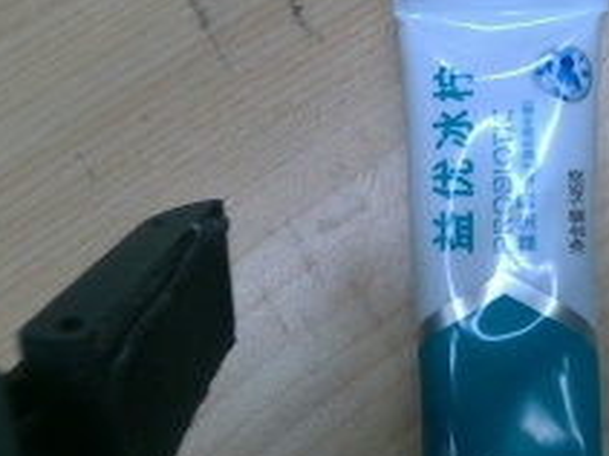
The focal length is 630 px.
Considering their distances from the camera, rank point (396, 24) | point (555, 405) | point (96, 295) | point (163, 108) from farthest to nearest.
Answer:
point (163, 108)
point (396, 24)
point (555, 405)
point (96, 295)

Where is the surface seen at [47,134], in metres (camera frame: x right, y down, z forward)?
(-0.064, -0.024, 0.171)

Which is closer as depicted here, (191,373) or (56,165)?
(191,373)

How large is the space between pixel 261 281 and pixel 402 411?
0.144ft

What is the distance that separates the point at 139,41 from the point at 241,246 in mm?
59

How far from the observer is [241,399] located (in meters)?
0.15

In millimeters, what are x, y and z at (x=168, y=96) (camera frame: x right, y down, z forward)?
(-33, -33, 162)

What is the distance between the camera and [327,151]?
14.8 cm

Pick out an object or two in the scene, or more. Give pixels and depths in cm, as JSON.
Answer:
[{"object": "toothpaste tube", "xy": [500, 269], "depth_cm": 12.0}, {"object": "table", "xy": [18, 24], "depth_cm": 17.6}]

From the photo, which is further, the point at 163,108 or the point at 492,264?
the point at 163,108

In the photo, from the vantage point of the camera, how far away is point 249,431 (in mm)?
149

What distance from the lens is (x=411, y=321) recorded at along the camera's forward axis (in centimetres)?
14.0

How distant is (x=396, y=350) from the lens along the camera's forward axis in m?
0.14

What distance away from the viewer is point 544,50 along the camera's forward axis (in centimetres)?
12.2

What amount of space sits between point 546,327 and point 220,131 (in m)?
0.09

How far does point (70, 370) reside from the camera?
67mm

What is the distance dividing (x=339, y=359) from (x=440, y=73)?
0.07 meters

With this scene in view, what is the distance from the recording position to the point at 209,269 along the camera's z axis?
9.1 cm
